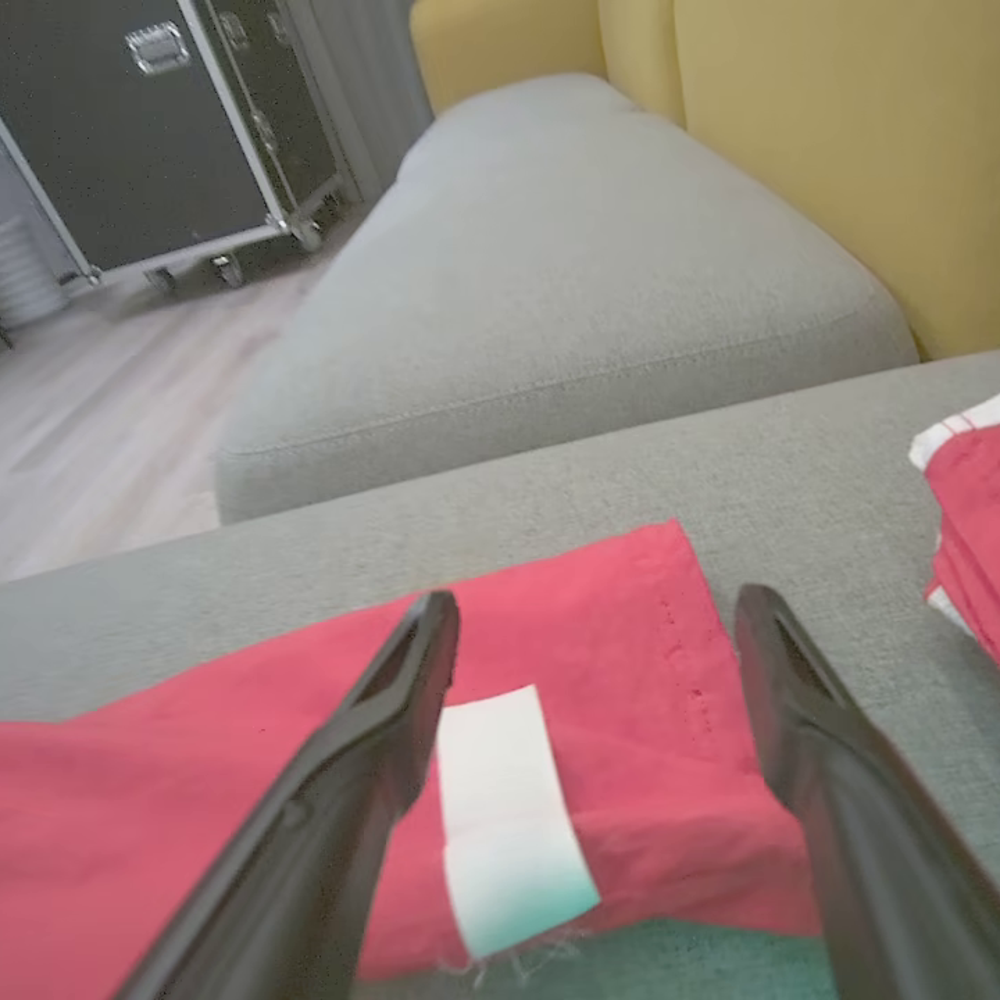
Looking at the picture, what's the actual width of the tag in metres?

0.026 metres

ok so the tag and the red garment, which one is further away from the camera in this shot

The red garment

